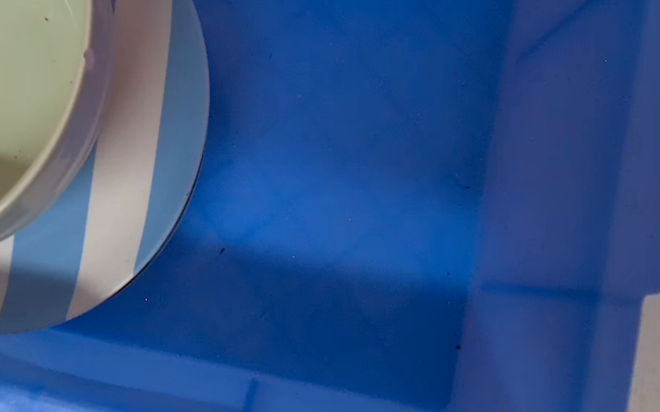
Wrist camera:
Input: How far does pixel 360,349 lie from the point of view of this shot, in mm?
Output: 253
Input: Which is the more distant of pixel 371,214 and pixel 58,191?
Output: pixel 371,214
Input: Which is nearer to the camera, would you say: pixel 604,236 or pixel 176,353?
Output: pixel 604,236
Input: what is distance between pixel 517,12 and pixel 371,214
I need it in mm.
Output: 107
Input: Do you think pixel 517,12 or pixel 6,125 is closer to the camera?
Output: pixel 6,125
